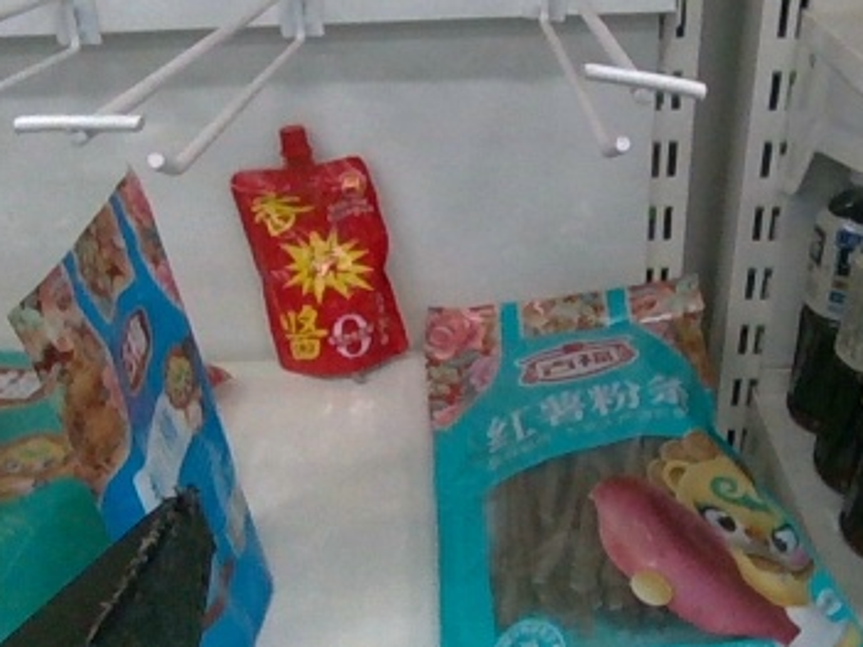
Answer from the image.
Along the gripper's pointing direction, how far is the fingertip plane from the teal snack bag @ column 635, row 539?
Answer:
29.2 cm.
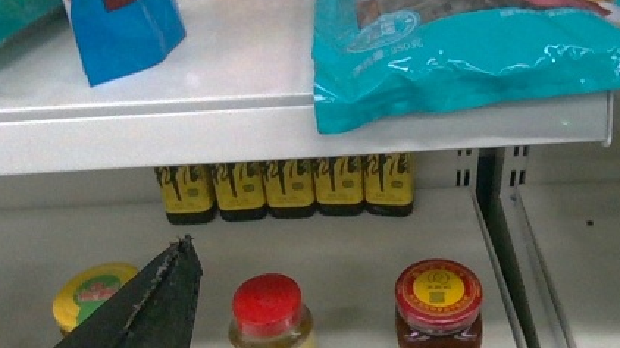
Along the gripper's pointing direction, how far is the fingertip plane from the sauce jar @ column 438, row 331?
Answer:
23.9 cm.
